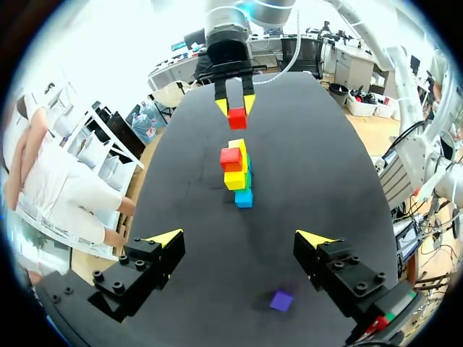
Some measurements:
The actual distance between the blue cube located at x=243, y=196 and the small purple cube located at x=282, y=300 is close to 8in.
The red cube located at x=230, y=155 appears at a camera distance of 9in.
